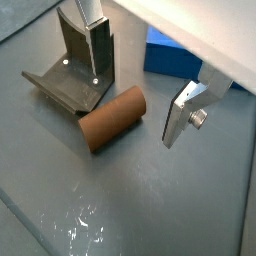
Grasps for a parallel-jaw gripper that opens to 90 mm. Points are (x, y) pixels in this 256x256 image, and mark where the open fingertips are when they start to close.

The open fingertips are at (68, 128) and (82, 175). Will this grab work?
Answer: No

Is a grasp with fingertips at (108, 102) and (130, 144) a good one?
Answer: Yes

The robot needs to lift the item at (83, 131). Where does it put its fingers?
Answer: [[111, 97], [134, 146]]

